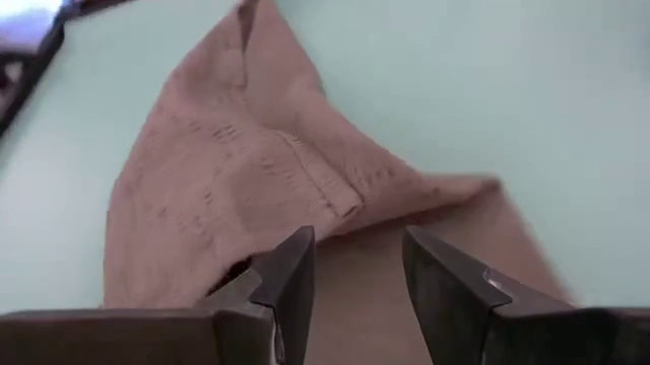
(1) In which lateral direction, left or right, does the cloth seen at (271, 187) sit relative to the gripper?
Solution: left
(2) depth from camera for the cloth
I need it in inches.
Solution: 8.4 in
